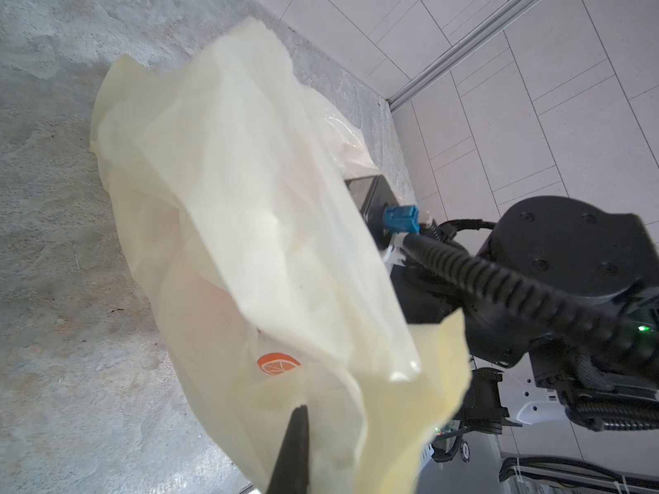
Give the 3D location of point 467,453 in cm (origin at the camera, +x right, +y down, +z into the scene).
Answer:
(29.9, 42.3, 61.2)

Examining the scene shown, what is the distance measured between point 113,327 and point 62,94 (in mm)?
213

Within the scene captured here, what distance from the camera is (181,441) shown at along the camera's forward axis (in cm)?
23.8

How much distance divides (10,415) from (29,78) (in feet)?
0.87

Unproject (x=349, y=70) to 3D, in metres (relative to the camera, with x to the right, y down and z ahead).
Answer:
(0.050, -0.449, 0.778)

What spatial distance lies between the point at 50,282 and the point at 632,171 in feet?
3.18

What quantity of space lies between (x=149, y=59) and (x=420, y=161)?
30.94 inches

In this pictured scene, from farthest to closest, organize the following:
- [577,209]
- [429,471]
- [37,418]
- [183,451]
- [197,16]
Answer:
1. [429,471]
2. [197,16]
3. [183,451]
4. [37,418]
5. [577,209]

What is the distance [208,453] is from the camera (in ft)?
0.83

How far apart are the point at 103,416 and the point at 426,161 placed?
0.94 m

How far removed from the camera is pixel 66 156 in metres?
0.23

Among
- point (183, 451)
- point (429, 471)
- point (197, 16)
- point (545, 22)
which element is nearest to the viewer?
point (183, 451)

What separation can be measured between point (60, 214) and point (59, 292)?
0.211ft

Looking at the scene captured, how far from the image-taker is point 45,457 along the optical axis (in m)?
0.17

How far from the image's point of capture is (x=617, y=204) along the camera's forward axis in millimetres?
648

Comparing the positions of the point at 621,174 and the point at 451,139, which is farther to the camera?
the point at 451,139

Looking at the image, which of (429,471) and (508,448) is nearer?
(429,471)

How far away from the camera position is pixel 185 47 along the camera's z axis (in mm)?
368

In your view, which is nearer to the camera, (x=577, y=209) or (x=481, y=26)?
(x=577, y=209)

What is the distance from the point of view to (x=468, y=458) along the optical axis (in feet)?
2.00

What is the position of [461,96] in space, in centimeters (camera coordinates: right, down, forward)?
(37.8, -40.5, 85.5)

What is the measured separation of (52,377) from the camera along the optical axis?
0.19 metres

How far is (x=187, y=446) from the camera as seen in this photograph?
240 mm
